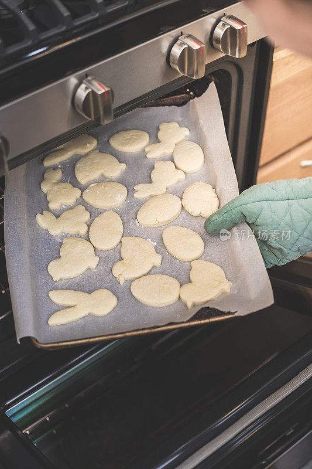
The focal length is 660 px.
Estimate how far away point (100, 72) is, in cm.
68.2
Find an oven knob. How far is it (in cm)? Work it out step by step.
Position in the image: (94, 101)
Edge pixels: (83, 80), (107, 123)
Span in pixels = sqrt((107 - 83)^2 + (123 - 80)^2) = 49 px
Actual span: about 5.0 cm
Depth = focal length * actual span / span in pixels = 660 * 5.0 / 49 = 67.3 cm
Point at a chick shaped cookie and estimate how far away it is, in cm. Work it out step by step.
Position in the image: (204, 284)
Edge pixels: (182, 301), (222, 269)
Span in pixels = sqrt((222 - 182)^2 + (301 - 269)^2) = 51 px
Actual span: about 6.2 cm
Depth = focal length * actual span / span in pixels = 660 * 6.2 / 51 = 80.2 cm
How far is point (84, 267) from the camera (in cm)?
83.3
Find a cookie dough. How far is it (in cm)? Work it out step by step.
Position in the image: (81, 305)
Edge pixels: (49, 317), (116, 299)
Span in pixels = sqrt((116 - 49)^2 + (317 - 299)^2) = 69 px
Actual span: about 8.4 cm
Depth = focal length * actual span / span in pixels = 660 * 8.4 / 69 = 80.3 cm
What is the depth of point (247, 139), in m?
0.937
